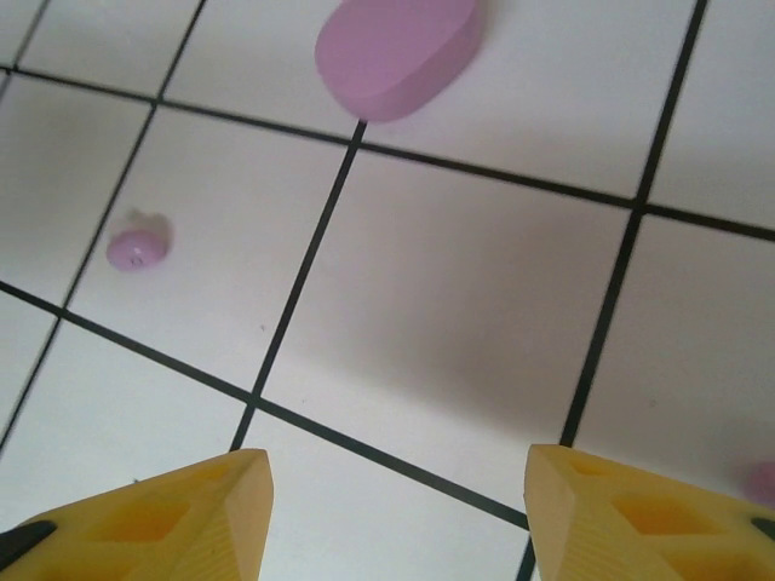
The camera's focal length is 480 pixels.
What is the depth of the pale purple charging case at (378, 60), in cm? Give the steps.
Physical size ~ 5.4 cm
Edge pixels: (316, 60), (469, 60)
Apparent size = 469 - 316 = 153 px
Depth = focal length * physical size / apparent size = 480 * 5.4 / 153 = 16.9 cm
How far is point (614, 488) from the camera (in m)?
0.071
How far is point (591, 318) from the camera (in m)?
0.143
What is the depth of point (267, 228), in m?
0.181
